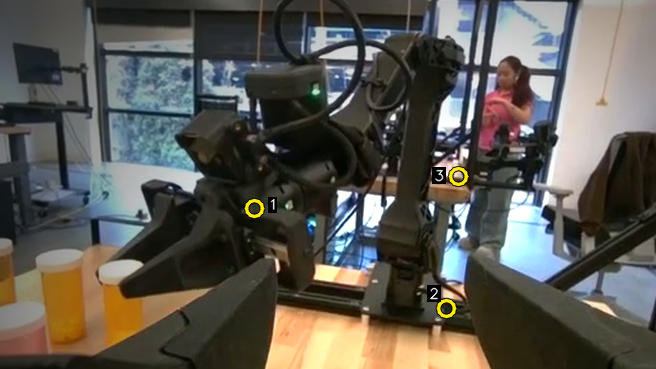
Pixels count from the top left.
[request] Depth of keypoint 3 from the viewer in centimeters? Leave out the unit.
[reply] 201.1
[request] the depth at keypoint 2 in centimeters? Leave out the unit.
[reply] 63.6
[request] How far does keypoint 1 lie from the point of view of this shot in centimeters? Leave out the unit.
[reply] 30.5
